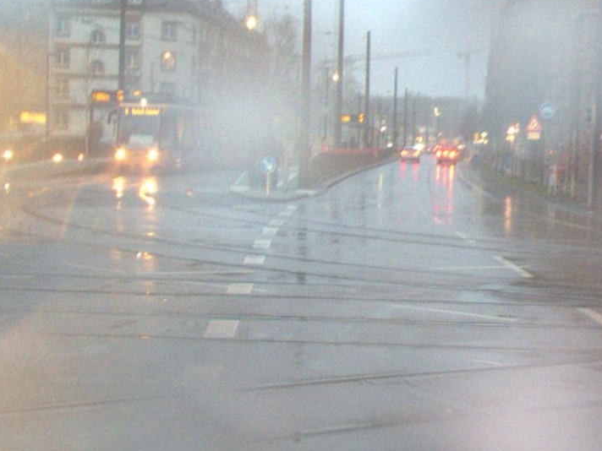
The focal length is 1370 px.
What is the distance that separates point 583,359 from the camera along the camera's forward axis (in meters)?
10.4

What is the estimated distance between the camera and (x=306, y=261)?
37282mm

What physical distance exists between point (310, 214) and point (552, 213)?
72.0 feet

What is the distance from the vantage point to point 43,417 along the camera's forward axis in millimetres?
8191

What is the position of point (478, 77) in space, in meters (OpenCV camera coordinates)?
(7.42, -5.95, 56.96)

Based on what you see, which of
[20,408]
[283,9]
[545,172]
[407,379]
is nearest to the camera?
[20,408]

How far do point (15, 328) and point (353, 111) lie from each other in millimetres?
25720

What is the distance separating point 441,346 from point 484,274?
20.3 feet

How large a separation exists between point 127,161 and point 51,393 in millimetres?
51091

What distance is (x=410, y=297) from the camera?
14.6 m

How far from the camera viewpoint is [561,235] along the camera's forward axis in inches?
2242

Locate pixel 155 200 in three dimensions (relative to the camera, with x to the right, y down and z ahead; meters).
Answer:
(-3.79, -0.64, 36.80)

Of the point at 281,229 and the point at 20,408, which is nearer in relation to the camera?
the point at 20,408

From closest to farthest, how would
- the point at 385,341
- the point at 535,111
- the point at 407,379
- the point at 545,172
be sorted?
the point at 407,379 < the point at 385,341 < the point at 545,172 < the point at 535,111

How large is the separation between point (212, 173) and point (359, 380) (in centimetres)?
2792

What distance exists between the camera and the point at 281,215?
122 feet

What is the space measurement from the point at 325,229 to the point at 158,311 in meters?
24.0

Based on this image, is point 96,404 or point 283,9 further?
point 283,9

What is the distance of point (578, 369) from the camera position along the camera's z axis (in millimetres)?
9750

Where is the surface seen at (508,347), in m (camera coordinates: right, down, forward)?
(1.68, 0.95, 11.01)

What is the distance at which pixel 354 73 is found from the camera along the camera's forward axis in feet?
121

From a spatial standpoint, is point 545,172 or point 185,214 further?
point 545,172

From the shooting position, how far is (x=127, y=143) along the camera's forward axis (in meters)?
59.9
